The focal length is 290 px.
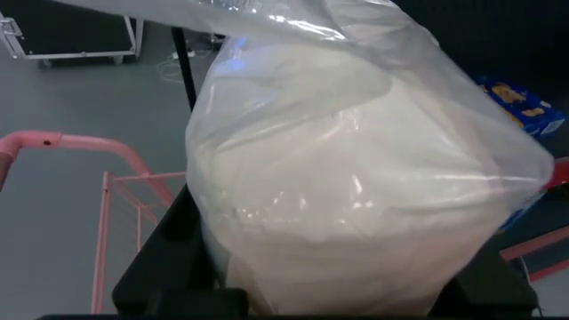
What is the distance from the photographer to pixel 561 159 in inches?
17.96
